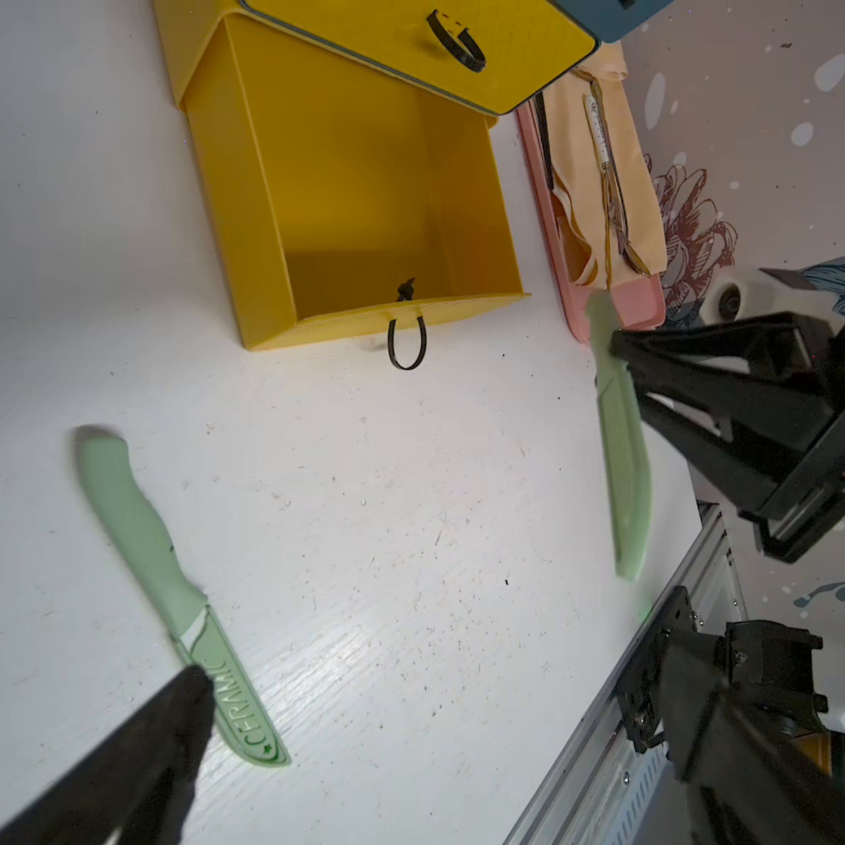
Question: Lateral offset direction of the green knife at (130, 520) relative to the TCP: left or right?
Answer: left

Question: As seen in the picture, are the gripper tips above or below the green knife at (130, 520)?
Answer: below

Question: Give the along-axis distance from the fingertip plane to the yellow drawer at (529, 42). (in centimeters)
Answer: 24.4 cm

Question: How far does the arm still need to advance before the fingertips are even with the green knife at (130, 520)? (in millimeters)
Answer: 101 mm

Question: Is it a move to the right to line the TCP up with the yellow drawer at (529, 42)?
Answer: yes

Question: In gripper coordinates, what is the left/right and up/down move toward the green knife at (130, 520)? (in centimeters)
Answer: 13.4 cm left / 4.3 cm down

